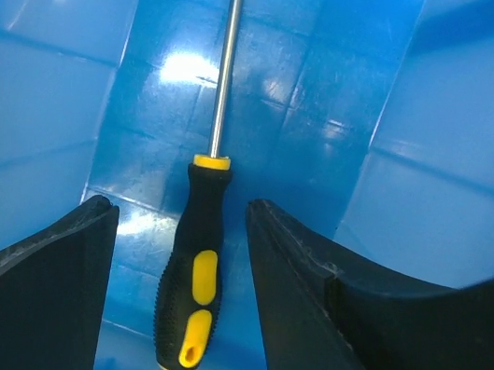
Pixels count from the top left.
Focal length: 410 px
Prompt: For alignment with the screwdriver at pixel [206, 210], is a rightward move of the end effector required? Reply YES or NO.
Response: YES.

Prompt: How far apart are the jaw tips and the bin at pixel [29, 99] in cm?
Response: The bin at pixel [29, 99] lies roughly 6.3 centimetres from the fingertips.

